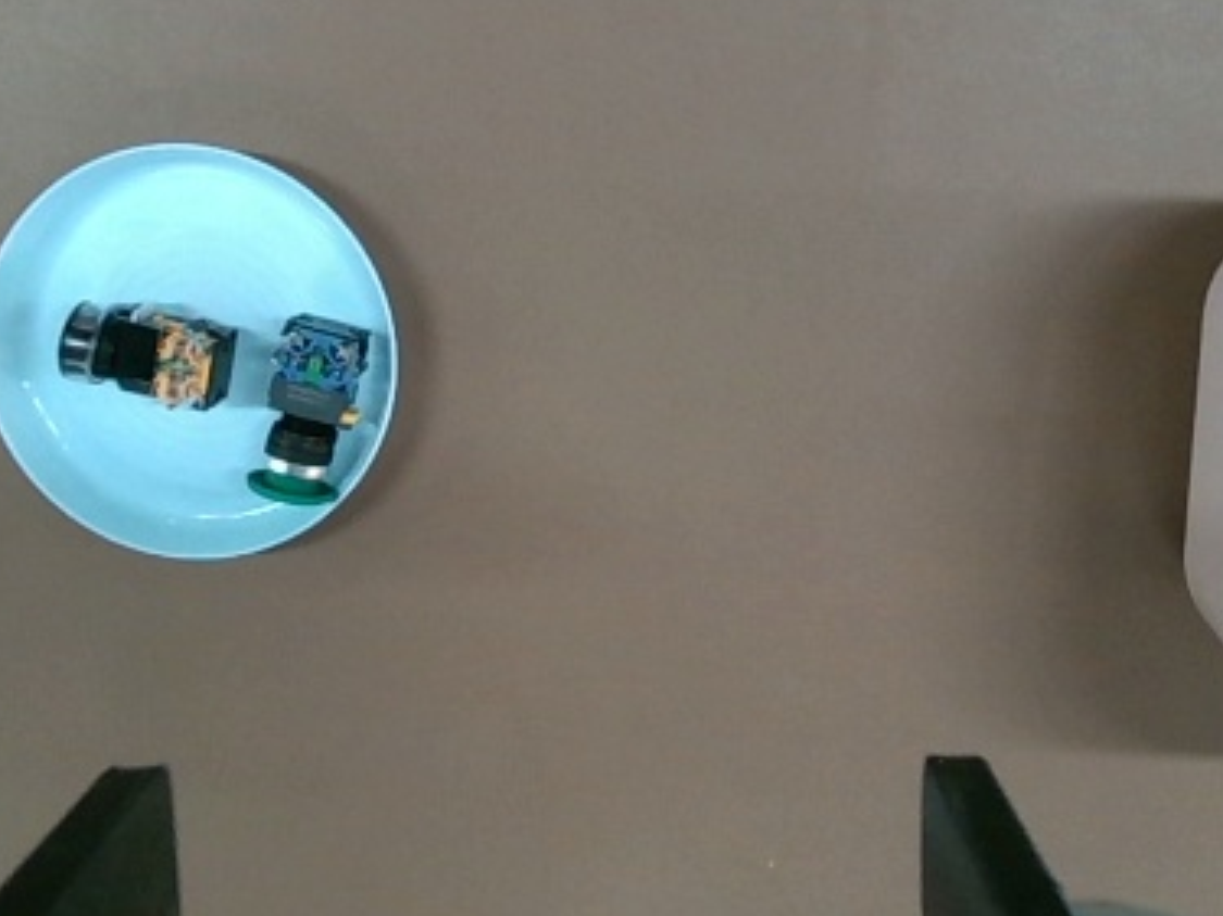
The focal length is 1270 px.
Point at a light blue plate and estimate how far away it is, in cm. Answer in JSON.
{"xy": [210, 229], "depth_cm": 55.6}
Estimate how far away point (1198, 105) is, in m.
0.537
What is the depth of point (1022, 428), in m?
0.559
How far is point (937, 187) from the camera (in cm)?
54.5
